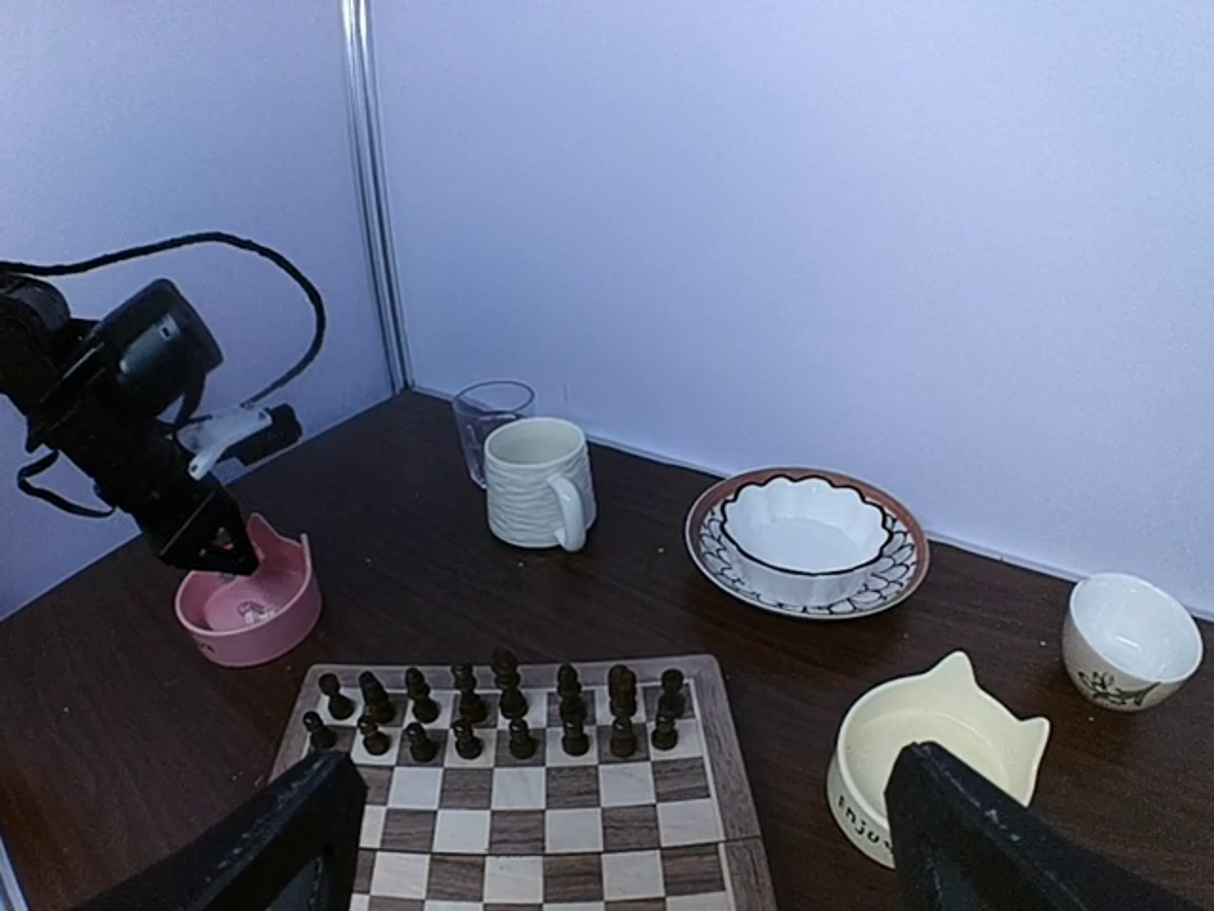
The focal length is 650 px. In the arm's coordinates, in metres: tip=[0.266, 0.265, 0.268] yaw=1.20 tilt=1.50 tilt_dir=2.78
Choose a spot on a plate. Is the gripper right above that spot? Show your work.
Plate: at (900, 570)
Where the gripper would land: below the picture
Gap right in the picture ≈ 0.205 m
Gap up in the picture ≈ 0.316 m
Picture right, in the arm's axes = (cos(yaw), sin(yaw)) = (cos(1.20), sin(1.20)) = (0.362, 0.932)
Picture up, in the arm's axes = (-sin(yaw), cos(yaw)) = (-0.932, 0.362)
Move = gap right × picture right + gap up × picture up = 0.205 × (0.362, 0.932) + 0.316 × (-0.932, 0.362) = (-0.220, 0.305) m
Goal = tip + move = (0.266, 0.265) + (-0.220, 0.305) = (0.046, 0.570) m
Length of the move = √((-0.220)² + 0.305²) = 0.376 m
Lined up (within 0.02 m)? 0.376 ≥ 0.02, so no
